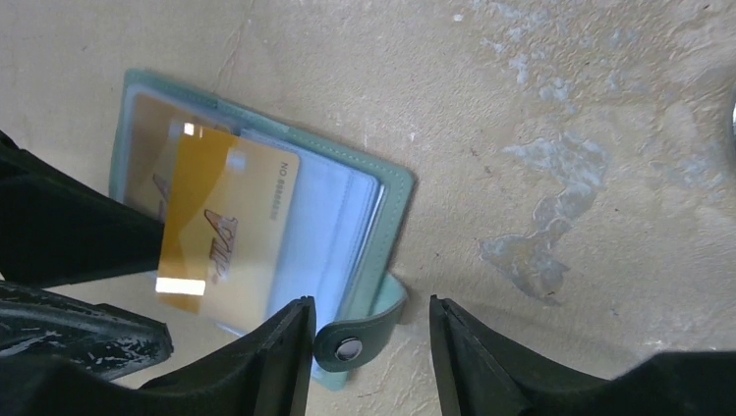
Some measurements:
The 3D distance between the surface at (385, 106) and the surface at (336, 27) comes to 3.8 centimeters.
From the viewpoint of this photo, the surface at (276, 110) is 18.7 centimeters away.
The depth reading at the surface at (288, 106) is 18.5 centimeters.
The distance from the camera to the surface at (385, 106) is 16.5 centimeters.
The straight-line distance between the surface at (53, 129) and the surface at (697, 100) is 31.7 centimeters.
